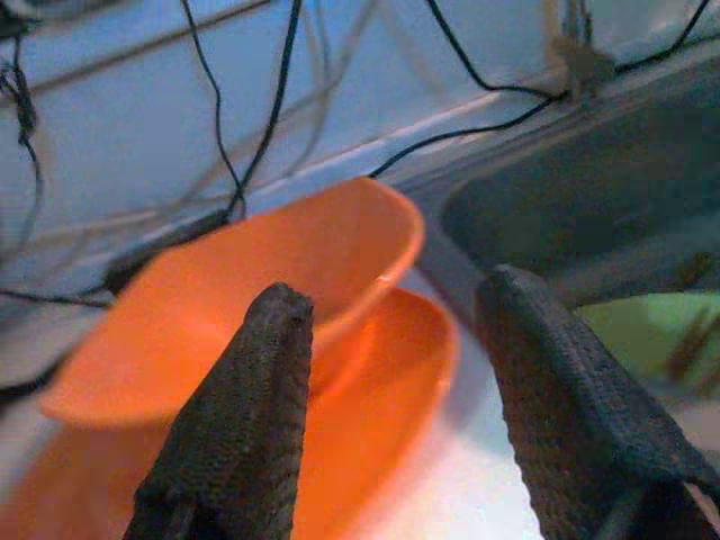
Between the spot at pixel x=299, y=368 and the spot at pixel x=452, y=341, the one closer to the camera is the spot at pixel x=299, y=368.
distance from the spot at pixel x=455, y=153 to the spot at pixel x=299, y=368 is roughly 43.5 cm
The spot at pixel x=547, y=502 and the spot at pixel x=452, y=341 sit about 13.4 cm from each other.
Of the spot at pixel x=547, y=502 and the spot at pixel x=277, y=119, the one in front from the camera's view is the spot at pixel x=547, y=502.
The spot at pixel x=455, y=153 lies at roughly 48.3 cm from the camera.
